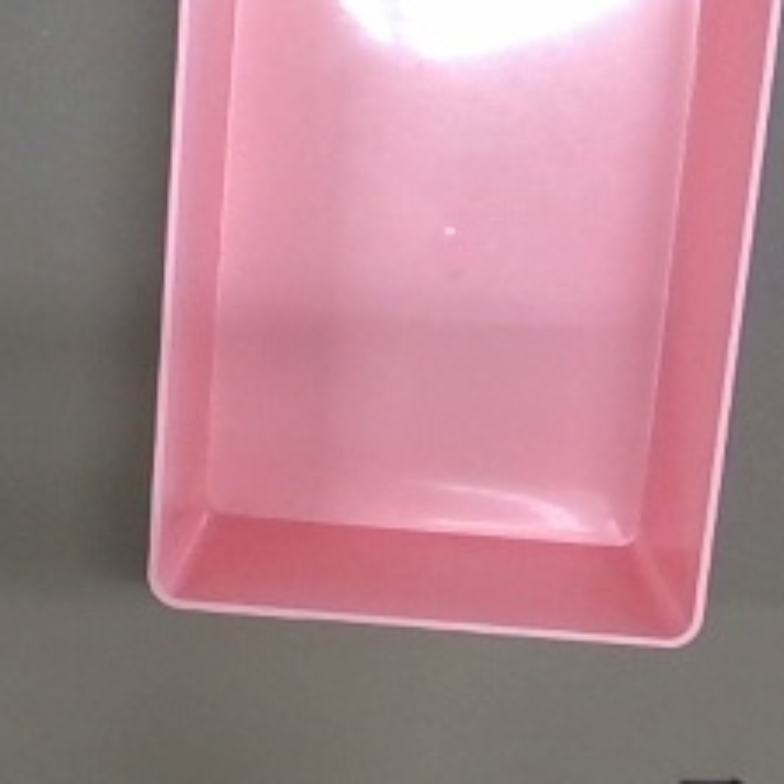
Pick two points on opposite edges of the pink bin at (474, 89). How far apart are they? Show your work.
Actual span ≈ 24.6 cm
Edge pixels: (168, 222), (743, 269)
Span in pixels = √((743 - 168)² + (269 - 222)²) = 577 px
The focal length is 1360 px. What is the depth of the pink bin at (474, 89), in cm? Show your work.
Depth = focal length × actual span / span in pixels = 1360 × 24.6 / 577 = 58.0 cm
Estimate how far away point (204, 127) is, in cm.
60.1
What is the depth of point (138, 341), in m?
0.667
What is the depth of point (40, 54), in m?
0.643
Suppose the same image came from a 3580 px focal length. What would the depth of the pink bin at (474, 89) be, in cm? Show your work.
Depth = focal length × actual span / span in pixels = 3580 × 24.6 / 577 = 152.6 cm
